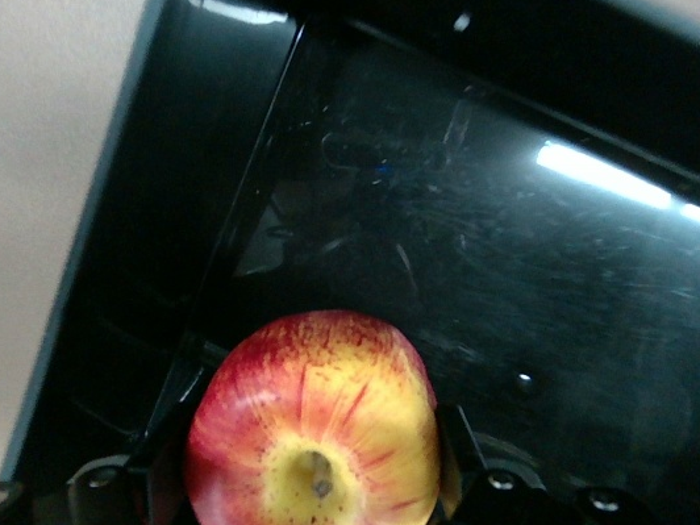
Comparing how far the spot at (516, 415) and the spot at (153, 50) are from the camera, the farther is the spot at (516, 415).
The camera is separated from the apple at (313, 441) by 0.124 meters.
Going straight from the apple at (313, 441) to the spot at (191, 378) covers 0.139 meters.
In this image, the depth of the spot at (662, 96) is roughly 0.145 meters.
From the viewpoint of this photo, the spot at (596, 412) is 0.229 meters away.
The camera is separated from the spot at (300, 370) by 0.127 meters.
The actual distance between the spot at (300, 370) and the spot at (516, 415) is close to 0.144 meters.
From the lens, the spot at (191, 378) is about 0.245 meters away.
